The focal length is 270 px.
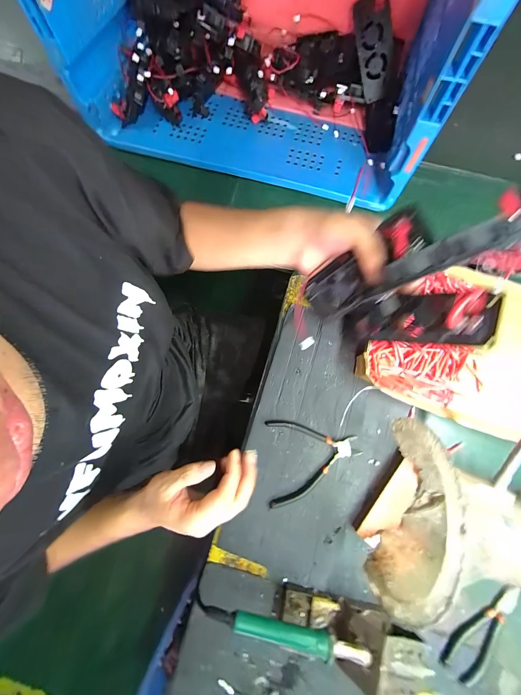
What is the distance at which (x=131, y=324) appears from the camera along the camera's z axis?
30.5 centimetres

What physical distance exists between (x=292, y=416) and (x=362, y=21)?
2.249ft

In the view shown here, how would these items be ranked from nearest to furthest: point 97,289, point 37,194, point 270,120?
1. point 37,194
2. point 97,289
3. point 270,120

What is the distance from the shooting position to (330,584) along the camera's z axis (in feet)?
1.31

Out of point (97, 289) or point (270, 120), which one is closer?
point (97, 289)

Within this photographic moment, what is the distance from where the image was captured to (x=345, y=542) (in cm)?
41.0

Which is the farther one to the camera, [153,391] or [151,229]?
[153,391]

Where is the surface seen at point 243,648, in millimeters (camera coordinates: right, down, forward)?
(-24, 437, 391)

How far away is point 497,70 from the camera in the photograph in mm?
810

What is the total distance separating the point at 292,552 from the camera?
16.12 inches

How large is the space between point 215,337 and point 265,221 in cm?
30.6

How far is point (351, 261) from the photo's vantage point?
27.5cm

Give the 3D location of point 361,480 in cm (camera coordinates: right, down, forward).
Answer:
(15.9, 21.2, 42.8)

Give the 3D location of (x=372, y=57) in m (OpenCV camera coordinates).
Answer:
(0.197, -0.511, 0.477)

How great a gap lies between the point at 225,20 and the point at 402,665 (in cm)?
97.5

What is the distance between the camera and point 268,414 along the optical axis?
44.6 cm

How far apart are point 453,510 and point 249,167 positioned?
1.916ft

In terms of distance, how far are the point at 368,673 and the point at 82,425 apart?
18.09 inches

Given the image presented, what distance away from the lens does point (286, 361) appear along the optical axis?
1.512 feet

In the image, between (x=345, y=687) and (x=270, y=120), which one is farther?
(x=270, y=120)

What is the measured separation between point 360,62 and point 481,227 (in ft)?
1.72

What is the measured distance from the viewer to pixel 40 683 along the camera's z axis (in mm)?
889

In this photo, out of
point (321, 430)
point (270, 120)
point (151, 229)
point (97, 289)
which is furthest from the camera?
point (270, 120)
